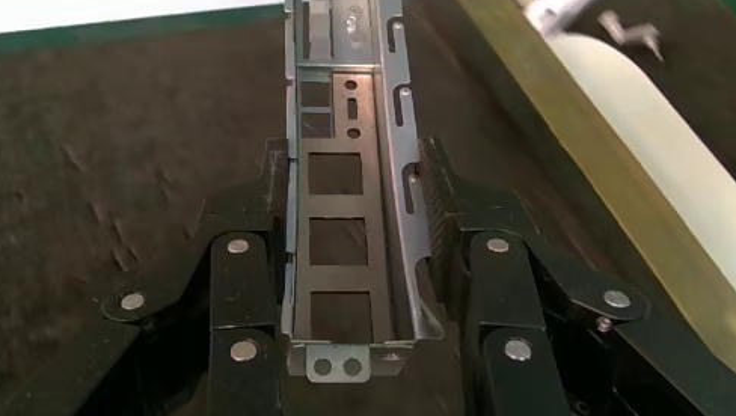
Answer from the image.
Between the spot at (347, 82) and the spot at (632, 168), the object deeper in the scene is the spot at (632, 168).
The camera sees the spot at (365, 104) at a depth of 18.0 centimeters.
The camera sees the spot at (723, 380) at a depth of 9.5 centimeters.
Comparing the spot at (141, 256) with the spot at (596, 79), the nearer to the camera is the spot at (141, 256).
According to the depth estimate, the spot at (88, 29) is 26.2 centimeters from the camera.
